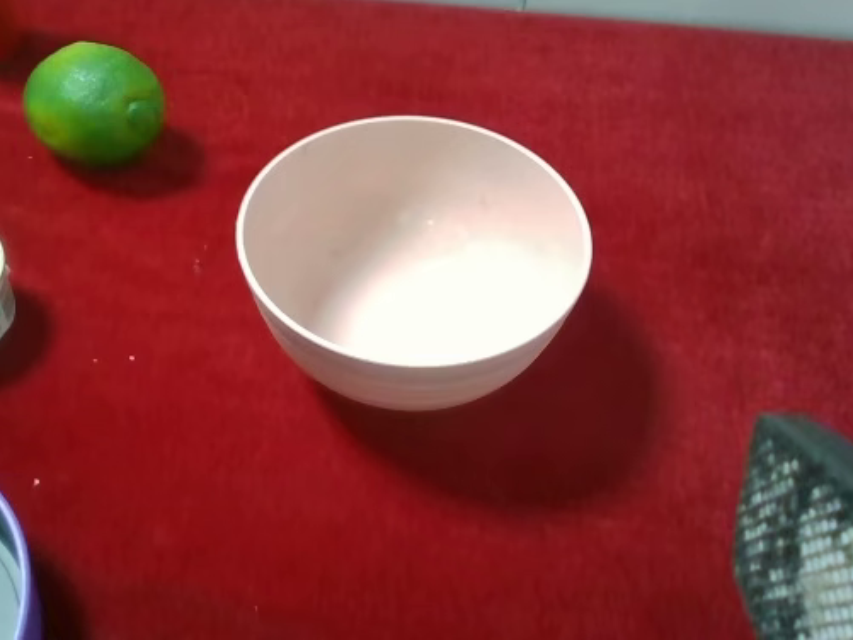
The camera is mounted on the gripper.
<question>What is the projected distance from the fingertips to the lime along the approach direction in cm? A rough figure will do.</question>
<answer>42</answer>
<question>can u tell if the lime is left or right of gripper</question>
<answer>left</answer>
